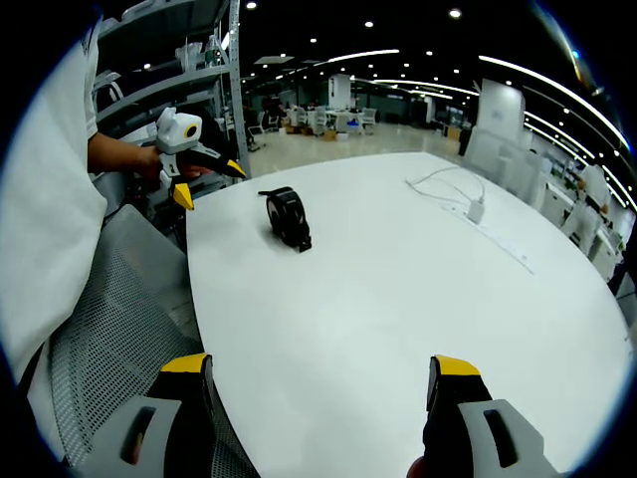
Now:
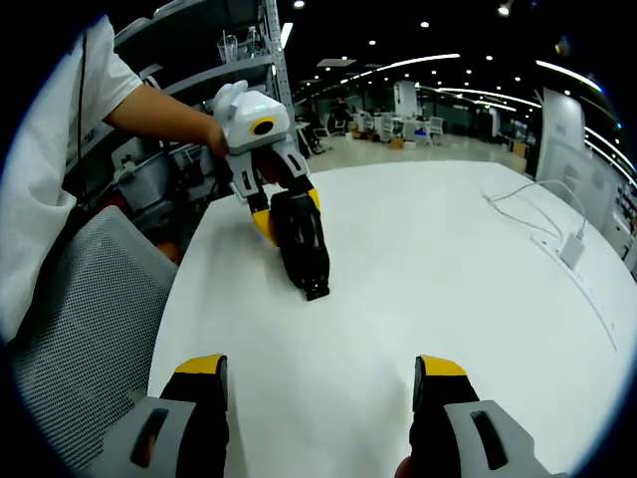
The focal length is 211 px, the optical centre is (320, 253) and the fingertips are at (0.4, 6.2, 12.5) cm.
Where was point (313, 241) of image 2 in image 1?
[300, 218]
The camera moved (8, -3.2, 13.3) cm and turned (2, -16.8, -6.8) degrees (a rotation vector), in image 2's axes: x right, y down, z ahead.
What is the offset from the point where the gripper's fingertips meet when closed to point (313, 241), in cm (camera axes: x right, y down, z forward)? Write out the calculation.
Same point in image 1: (300, 218)
Lens distortion: small
Without the rotation = (300, 218) rotated by (-2, 16.8, 6.8) degrees = (366, 227)
Shift in x = 366 - 313 = 53 px
Pixels from centre = 366 - 320 = 46 px
Depth = (focal length * move right - pixels from centre * move ahead) / shift = (211 * 8 - 46 * 13.3) / 53 = (1688 - 611.8) / 53 = 1076.2 / 53 = 20.3 cm
Right of the camera = (x - centre x) * depth / focal length = (313 - 320) * 20.3 / 211 = -0.7 cm
Down from the camera = (y - centre y) * depth / focal length = (241 - 253) * 20.3 / 211 = -1.2 cm
Offset = (right, down, depth) - fingertips = (-0.7, -1.2, 20.3) - (0.4, 6.2, 12.5) = (-1.1, -7.4, 7.8) cm
Would closing now pinch that exact spot? no
